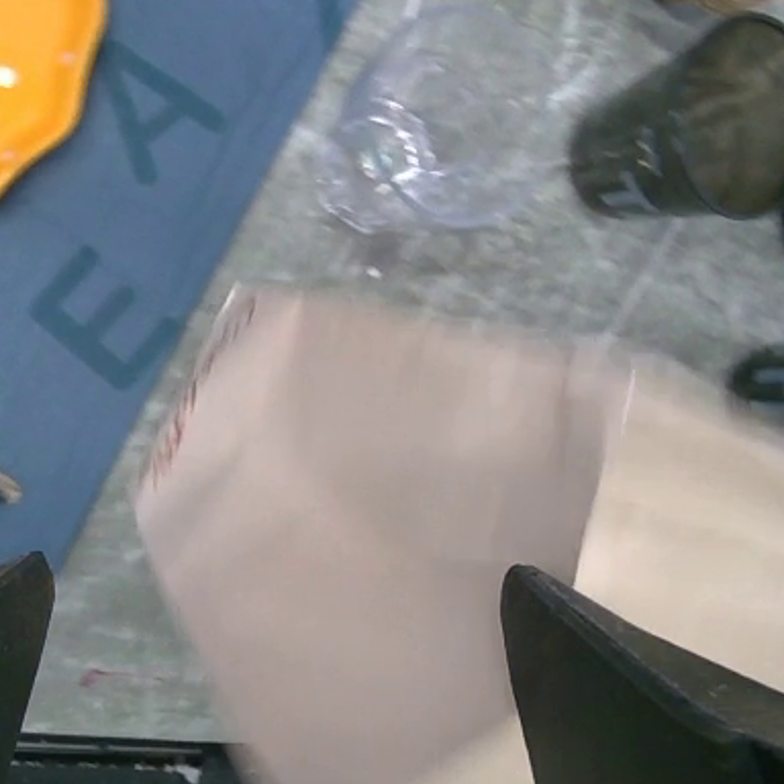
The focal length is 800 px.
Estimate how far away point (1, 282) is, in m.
0.347
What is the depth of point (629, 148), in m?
0.381
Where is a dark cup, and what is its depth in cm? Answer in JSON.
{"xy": [709, 137], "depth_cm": 41.8}
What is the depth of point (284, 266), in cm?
39.2
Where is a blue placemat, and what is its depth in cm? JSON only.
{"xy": [15, 327], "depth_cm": 35.2}
